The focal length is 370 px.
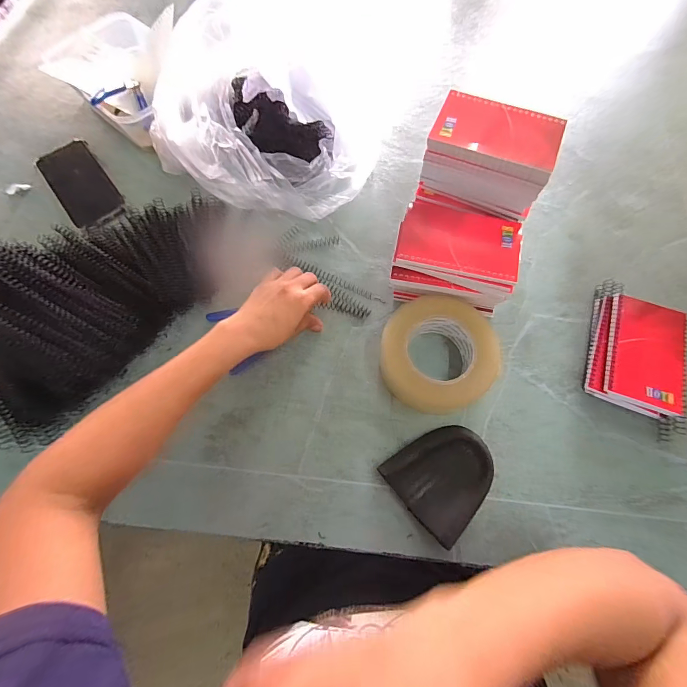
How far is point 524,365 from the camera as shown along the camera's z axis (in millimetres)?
446

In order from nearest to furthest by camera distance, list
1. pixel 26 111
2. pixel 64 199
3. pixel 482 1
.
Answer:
1. pixel 64 199
2. pixel 26 111
3. pixel 482 1

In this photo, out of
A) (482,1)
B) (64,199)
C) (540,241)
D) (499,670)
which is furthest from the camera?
(482,1)

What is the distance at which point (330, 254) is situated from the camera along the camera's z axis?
51.4 cm

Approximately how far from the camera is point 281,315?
0.390m

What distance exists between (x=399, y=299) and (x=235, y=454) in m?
0.274

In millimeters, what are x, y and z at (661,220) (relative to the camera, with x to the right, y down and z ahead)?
(468, -182, 503)

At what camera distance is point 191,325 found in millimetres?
489

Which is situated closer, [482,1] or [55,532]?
[55,532]

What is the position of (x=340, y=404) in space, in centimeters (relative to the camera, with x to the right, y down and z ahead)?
(-0.1, 7.1, 44.4)

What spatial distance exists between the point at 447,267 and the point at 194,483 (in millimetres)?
369

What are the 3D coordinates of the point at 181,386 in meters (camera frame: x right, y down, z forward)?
(-0.149, 0.038, 0.354)

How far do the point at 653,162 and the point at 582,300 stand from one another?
0.275 m

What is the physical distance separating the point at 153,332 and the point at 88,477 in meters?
0.214

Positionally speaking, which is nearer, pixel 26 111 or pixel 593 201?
pixel 593 201

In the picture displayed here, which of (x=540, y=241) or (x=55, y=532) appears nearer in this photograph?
(x=55, y=532)

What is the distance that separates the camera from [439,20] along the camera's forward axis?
1.268m

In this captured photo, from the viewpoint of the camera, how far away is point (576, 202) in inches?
20.51

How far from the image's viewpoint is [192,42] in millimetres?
427

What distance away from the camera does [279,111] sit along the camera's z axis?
0.541m

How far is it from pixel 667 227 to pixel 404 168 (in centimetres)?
39.3

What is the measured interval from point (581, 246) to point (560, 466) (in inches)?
12.24

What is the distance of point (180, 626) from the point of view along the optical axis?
1.683 feet
